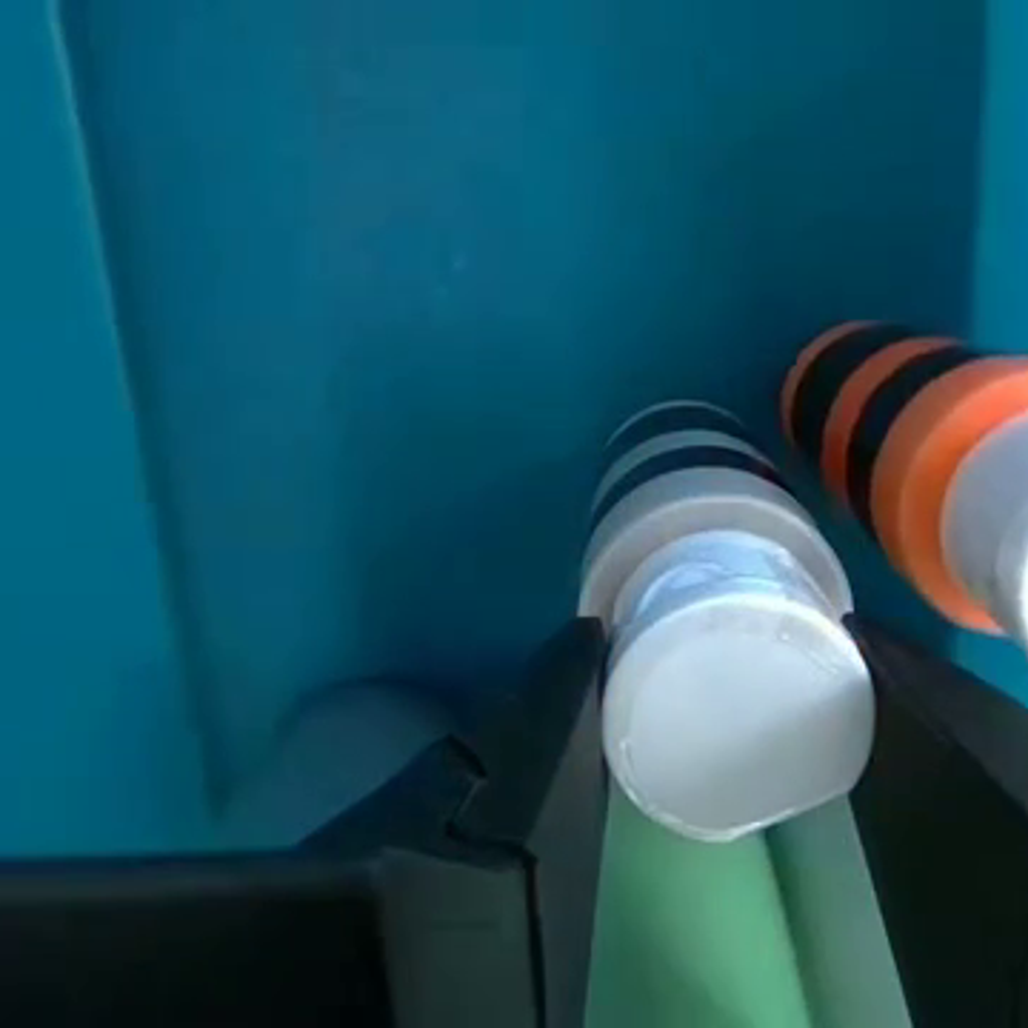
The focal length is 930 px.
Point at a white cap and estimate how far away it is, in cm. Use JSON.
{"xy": [738, 698], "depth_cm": 8.9}
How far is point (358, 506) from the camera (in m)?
0.188
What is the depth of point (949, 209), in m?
0.177
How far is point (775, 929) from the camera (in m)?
0.134
